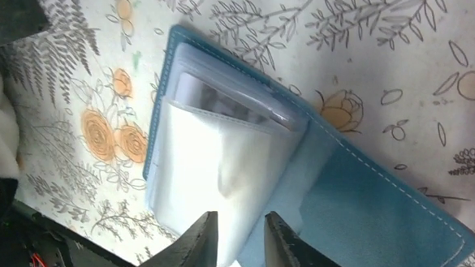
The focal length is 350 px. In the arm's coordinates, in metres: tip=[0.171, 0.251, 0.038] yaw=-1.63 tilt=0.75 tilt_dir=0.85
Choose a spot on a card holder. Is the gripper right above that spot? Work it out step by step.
Card holder: pixel (364, 218)
Where the gripper would land: (265, 200)
Offset right in the picture: about 0.043 m
Offset up in the picture: about 0.002 m
Picture right, in the arm's axes = (cos(yaw), sin(yaw)) = (cos(-1.63), sin(-1.63)) = (-0.059, -0.998)
Picture up, in the arm's axes = (-sin(yaw), cos(yaw)) = (0.998, -0.059)
Move = offset right * picture right + offset up * picture up = 0.043 * (-0.059, -0.998) + 0.002 * (0.998, -0.059) = (-0.001, -0.043) m
New position = tip + move = (0.171, 0.251) + (-0.001, -0.043) = (0.170, 0.208) m
Distance to move = sqrt((-0.001)^2 + (-0.043)^2) = 0.043 m
Lined up (within 0.02 m)? 0.043 >= 0.02, so no
